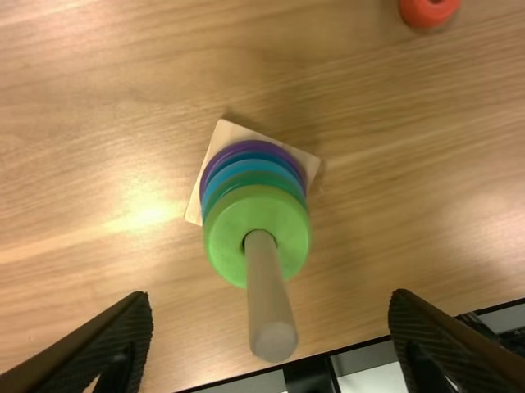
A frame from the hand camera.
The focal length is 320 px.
Q1. Planning a pinch grasp on the peg located at (269, 303): how wide is it? Reply in plain English.
A1. About 1.3 cm, judging by the image.

Q2. What's the distance from my viewpoint to the peg located at (269, 303)? Reply in plain English.
A2. The peg located at (269, 303) sits about 9.7 cm away.

